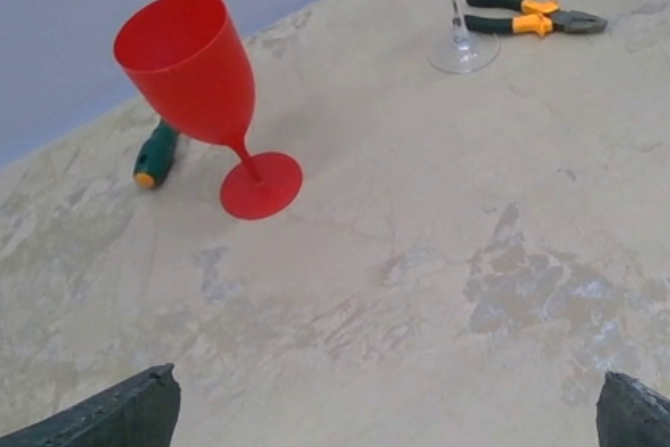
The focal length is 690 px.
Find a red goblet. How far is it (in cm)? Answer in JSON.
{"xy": [192, 29], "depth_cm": 49.5}
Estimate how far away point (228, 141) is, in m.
0.52
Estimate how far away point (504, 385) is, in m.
0.46
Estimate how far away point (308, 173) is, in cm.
59.7
